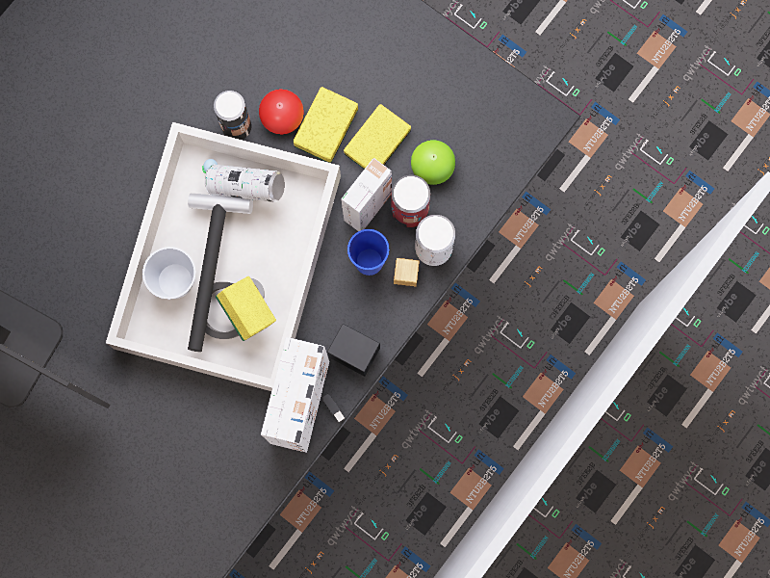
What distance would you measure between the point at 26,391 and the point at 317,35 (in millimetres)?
815

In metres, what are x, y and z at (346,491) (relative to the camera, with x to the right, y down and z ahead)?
(-0.089, 0.473, 3.530)

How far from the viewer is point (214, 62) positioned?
2723 millimetres

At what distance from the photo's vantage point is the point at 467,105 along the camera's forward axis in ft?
8.882

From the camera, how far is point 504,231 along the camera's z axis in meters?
3.637

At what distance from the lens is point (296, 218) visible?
8.758ft

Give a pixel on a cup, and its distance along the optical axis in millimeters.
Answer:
(368, 250), 2658 millimeters

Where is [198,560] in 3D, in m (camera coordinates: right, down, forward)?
(-0.316, 0.460, 2.569)

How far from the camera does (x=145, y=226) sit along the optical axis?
2594mm

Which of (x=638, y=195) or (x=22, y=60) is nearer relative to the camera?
(x=22, y=60)

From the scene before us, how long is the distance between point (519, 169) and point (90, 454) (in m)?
0.898

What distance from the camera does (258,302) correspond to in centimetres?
256.3

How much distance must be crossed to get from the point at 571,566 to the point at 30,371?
1.454 meters

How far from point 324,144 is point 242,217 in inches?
7.67

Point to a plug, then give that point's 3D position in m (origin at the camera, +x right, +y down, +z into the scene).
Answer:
[332,407], at (-0.090, 0.203, 2.602)

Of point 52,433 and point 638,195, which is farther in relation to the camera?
point 638,195

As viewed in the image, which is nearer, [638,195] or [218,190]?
[218,190]

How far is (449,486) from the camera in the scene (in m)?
3.531

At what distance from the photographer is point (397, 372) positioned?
357.8 centimetres
